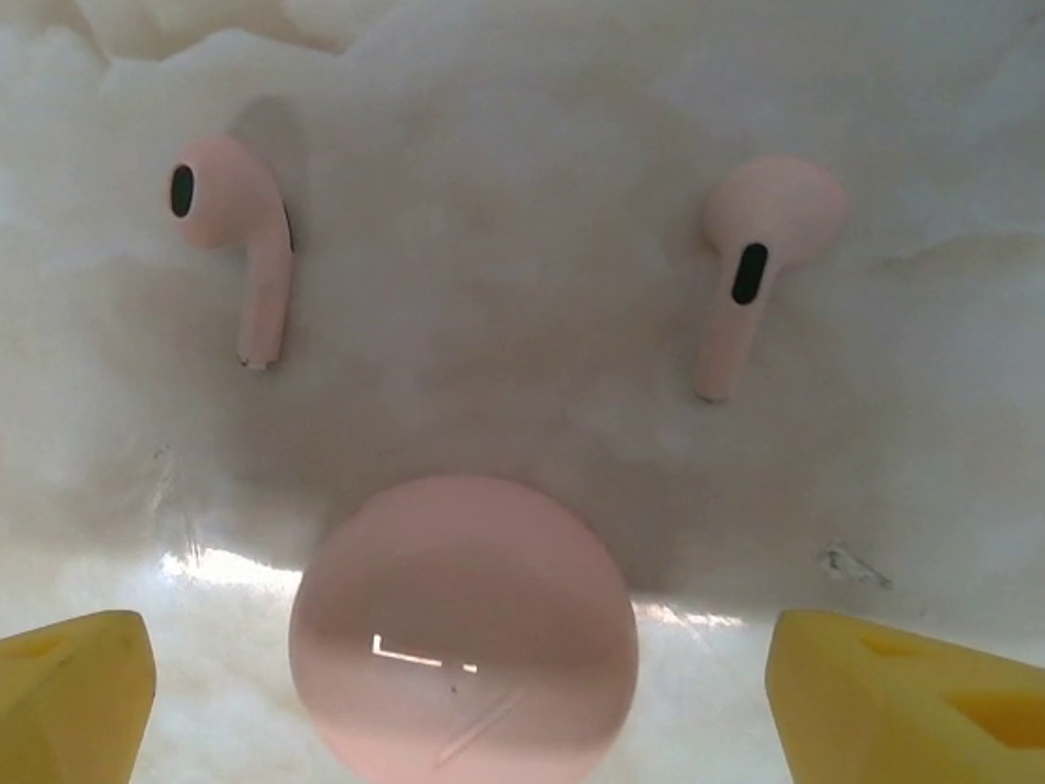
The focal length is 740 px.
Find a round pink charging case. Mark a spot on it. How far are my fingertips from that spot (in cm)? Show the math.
Where the fingertips would meet: pixel (461, 647), depth ≈ 9.3 cm
Round pink charging case: pixel (462, 640), depth ≈ 9.9 cm
Forward = object depth − fingertip depth = 9.9 − 9.3 = 0.6 cm
Right of the fingertips ≈ 0.0 cm
Down from the fingertips ≈ 0.1 cm
Straight-line distance = √(forward² + right² + down²) = √(0.6² + 0.0² + 0.1²) = 0.6 cm
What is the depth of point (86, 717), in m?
0.08
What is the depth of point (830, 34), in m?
0.10
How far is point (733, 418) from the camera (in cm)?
10.7
